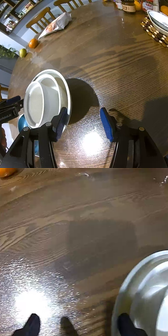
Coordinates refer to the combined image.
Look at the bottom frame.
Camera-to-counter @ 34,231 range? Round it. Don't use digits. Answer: Eight inches.
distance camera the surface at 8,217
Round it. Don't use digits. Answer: Nine inches.
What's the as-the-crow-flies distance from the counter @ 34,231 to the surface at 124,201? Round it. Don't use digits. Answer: Six inches.
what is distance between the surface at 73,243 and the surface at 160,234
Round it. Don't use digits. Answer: Five inches.
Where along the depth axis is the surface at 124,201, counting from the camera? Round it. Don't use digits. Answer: Nine inches.
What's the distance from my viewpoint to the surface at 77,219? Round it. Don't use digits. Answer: Eight inches.
